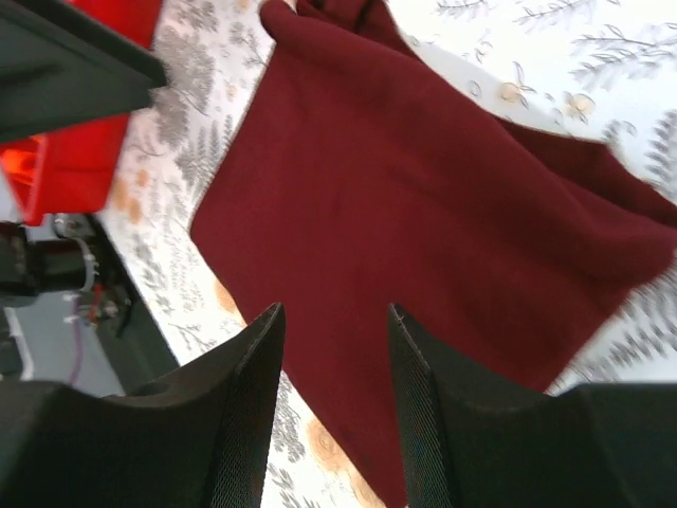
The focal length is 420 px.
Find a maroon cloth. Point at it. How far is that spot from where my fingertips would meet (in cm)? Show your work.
Where the fingertips would meet: pixel (335, 312), depth ≈ 14.9 cm
Maroon cloth: pixel (367, 189), depth ≈ 23.4 cm
Ahead = object depth - fingertip depth = 23.4 - 14.9 = 8.5 cm
Right of the fingertips ≈ 1.7 cm
Down from the fingertips ≈ -5.8 cm
Straight-line distance = sqrt(ahead^2 + right^2 + down^2) = sqrt(8.5^2 + 1.7^2 + (-5.8)^2) = 10.4 cm
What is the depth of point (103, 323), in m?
0.508
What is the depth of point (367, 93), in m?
0.219
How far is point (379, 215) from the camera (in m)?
0.231
